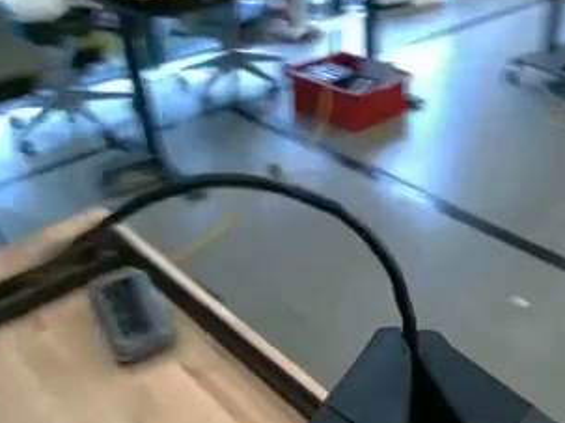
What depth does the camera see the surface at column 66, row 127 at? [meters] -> 3.326 m
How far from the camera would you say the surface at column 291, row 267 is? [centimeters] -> 218.0 cm
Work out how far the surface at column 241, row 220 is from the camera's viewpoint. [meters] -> 2.475 m
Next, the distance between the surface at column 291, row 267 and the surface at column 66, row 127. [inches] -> 68.8 in
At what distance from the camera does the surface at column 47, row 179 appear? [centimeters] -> 286.3 cm
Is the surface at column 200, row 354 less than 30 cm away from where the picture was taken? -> No
